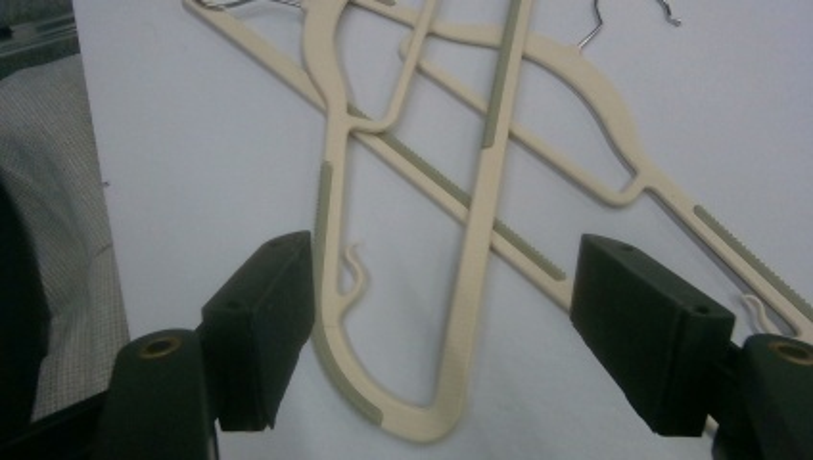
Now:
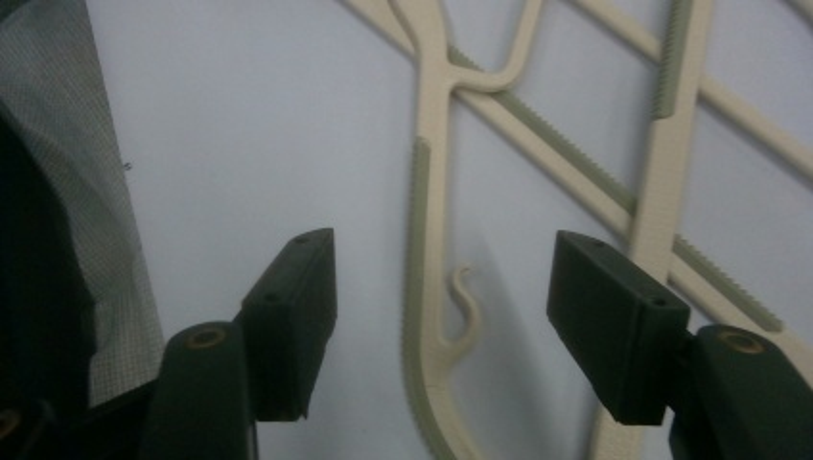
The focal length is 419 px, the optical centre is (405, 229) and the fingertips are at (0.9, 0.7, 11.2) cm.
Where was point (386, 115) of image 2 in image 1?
[303, 149]
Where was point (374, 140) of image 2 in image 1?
[294, 165]
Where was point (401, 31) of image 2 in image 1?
[316, 95]
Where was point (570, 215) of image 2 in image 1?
[428, 210]
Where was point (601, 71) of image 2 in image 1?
[450, 121]
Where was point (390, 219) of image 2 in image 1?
[303, 216]
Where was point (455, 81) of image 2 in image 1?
[351, 126]
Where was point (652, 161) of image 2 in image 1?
[479, 174]
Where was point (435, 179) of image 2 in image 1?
[334, 187]
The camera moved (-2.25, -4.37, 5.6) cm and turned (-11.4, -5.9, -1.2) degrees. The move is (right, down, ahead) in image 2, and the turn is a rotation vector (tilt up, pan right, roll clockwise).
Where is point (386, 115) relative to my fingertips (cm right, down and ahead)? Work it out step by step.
In image 1: (303, 149)
Lens distortion: small
Corrected for the turn = (303, 149) rotated by (11.4, 5.9, 1.2) degrees = (346, 59)
Disparity in y = 59 - 115 = -56 px
Pixels from centre = 59 - 229 = -170 px
Depth = (focal length · move down - pixels from centre · move ahead) / disparity = (419 · (-4.37) - (-170) · 5.6) / (-56) = (-1831.03 - (-952)) / (-56) = -879.03 / (-56) = 15.7 cm
Right of the camera = (x - centre x) · depth / focal length = (386 - 405) · 15.7 / 419 = -0.7 cm
Down from the camera = (y - centre y) · depth / focal length = (115 - 229) · 15.7 / 419 = -4.3 cm
From the fingertips = (right, down, depth) - fingertips = (-0.7, -4.3, 15.7) - (0.9, 0.7, 11.2) = (-1.6, -5.0, 4.5) cm
Is that point where the fingertips would close? no
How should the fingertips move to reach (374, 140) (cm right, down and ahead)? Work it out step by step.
In image 1: (294, 165)
Lens distortion: small
Corrected for the turn = (294, 165) rotated by (11.4, 5.9, 1.2) degrees = (337, 76)
Disparity in y = 76 - 140 = -64 px
Pixels from centre = 76 - 229 = -153 px
Depth = (focal length · move down - pixels from centre · move ahead) / disparity = (419 · (-4.37) - (-153) · 5.6) / (-64) = (-1831.03 - (-856.8)) / (-64) = -974.23 / (-64) = 15.2 cm
Right of the camera = (x - centre x) · depth / focal length = (374 - 405) · 15.2 / 419 = -1.1 cm
Down from the camera = (y - centre y) · depth / focal length = (140 - 229) · 15.2 / 419 = -3.2 cm
From the fingertips = (right, down, depth) - fingertips = (-1.1, -3.2, 15.2) - (0.9, 0.7, 11.2) = (-2.0, -3.9, 4.0) cm
Is that point where the fingertips would close? no
